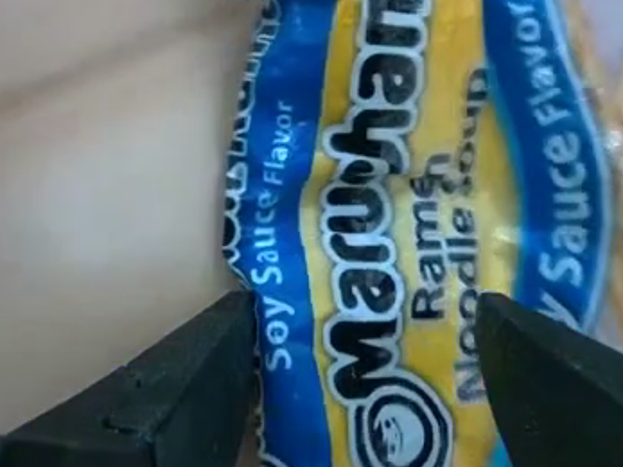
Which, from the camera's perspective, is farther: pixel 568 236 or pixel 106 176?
pixel 568 236

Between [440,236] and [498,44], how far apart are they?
41 millimetres

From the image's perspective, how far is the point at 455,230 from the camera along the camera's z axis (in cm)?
10.6

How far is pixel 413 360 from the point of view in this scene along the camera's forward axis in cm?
9.7

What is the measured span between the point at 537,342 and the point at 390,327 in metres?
0.023

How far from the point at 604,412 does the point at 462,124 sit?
0.189 feet

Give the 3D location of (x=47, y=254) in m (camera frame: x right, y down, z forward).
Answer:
(-0.040, 0.003, 0.089)

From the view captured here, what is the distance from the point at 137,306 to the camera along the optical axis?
0.317 ft

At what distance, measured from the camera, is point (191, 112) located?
100mm

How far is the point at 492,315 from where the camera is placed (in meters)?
0.097

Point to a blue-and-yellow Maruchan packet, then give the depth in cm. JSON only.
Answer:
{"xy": [399, 194], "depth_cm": 10.1}

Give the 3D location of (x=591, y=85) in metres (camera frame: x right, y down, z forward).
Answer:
(0.057, -0.030, 0.116)

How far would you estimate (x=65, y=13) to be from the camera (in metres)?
0.089

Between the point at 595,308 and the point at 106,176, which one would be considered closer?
the point at 106,176

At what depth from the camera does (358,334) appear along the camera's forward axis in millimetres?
94

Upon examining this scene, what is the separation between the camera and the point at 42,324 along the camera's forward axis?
0.293 feet

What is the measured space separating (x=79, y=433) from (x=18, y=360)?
1.42 inches
